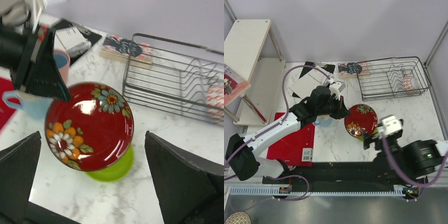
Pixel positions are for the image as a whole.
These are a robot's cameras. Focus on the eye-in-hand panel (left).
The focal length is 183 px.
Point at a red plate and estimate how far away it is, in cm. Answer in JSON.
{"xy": [91, 126], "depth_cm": 33.7}
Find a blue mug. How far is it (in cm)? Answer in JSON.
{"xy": [32, 103], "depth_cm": 44.3}
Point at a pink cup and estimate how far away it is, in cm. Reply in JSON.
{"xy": [63, 59], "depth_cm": 51.9}
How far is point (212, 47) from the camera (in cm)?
69.1
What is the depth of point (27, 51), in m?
0.232
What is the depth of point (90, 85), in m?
0.325
